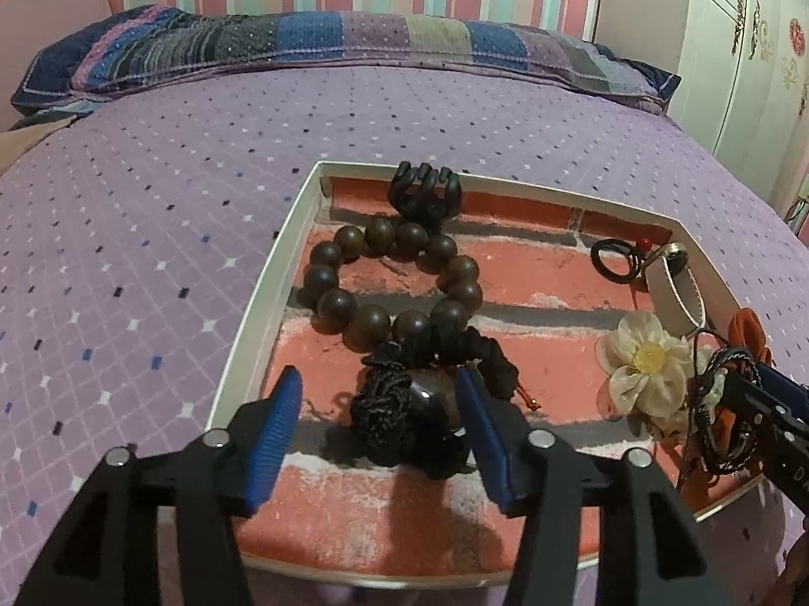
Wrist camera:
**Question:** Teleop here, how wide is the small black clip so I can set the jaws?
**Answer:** around 48mm

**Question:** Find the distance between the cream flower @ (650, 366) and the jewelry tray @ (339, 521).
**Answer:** around 173mm

